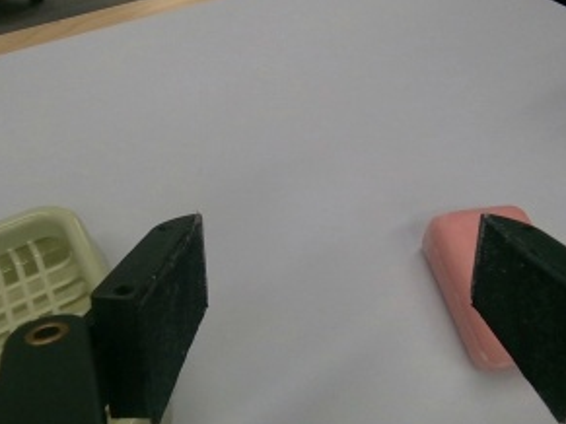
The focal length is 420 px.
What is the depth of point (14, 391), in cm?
5.5
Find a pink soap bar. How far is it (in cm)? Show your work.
Location: (452, 234)
Opposite edges: (463, 342), (479, 209)
Span in the image = sqrt((479 - 463)^2 + (342 - 209)^2) = 134 px
Physical span: about 6.7 cm
Distance = focal length * physical span / span in the image = 420 * 6.7 / 134 = 21.0 cm
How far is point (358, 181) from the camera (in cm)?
26.1
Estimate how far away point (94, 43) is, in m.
0.34
